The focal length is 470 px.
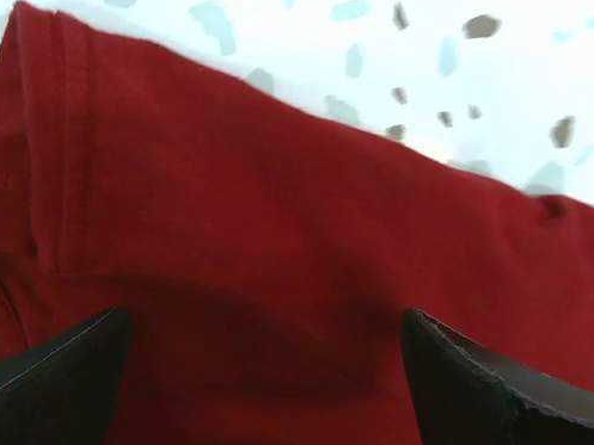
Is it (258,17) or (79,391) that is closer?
(79,391)

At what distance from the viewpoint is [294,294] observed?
5.94 inches

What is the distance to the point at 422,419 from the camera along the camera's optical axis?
0.12 metres

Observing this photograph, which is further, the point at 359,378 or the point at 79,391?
the point at 359,378

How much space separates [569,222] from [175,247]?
0.14m

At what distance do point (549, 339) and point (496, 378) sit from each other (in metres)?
0.10

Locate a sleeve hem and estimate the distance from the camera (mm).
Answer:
(66,142), 132 mm

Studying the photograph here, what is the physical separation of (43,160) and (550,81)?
0.18 meters

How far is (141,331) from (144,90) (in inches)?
2.94

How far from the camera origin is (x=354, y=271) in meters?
0.15

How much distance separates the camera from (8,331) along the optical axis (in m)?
0.14

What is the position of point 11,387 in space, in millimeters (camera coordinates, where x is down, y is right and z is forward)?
(30, -52, 82)

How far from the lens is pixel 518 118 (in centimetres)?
17.7

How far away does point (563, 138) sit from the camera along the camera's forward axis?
182 mm

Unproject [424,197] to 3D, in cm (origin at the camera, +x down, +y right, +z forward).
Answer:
(-0.8, 4.3, 15.7)

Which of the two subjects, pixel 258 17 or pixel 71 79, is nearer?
pixel 71 79

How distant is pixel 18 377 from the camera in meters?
0.09

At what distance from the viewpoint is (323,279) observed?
153 mm
